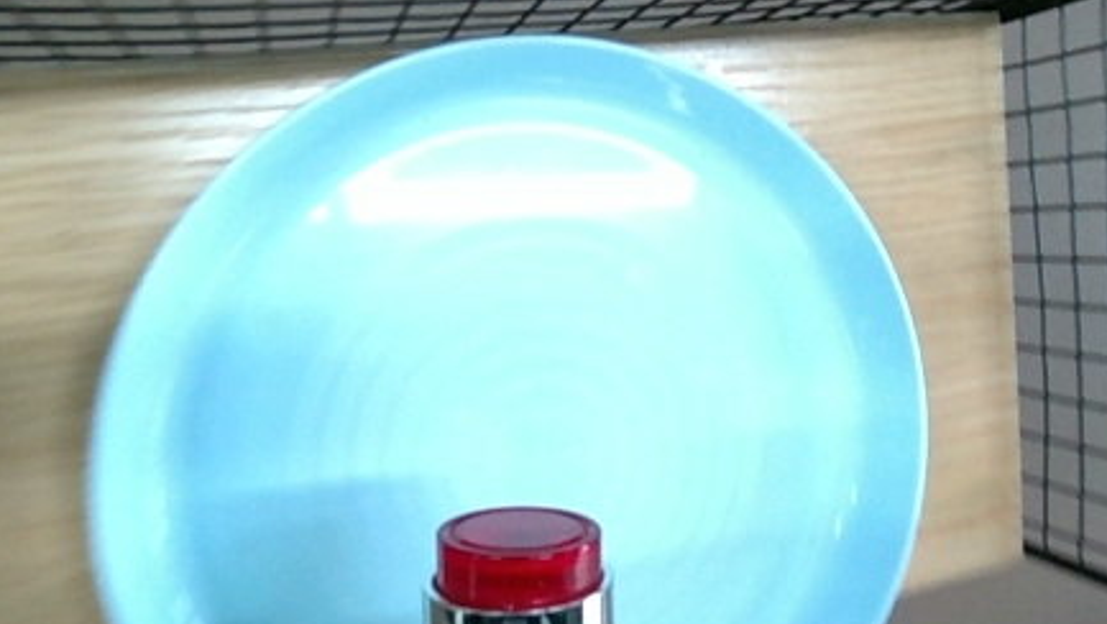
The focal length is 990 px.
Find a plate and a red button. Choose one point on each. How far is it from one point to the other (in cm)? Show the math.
Plate: at (522, 267), depth ≈ 23.6 cm
Red button: at (499, 558), depth ≈ 13.0 cm
Difference in the image plane ≈ 4.9 cm
Depth difference = 23.6 - 13.0 = 10.6 cm
Total distance = √(difference in the image plane² + depth difference²) = √(4.9² + 10.6²) = 11.7 cm
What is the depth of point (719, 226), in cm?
24.8
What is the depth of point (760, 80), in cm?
26.9
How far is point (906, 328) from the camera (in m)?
0.250
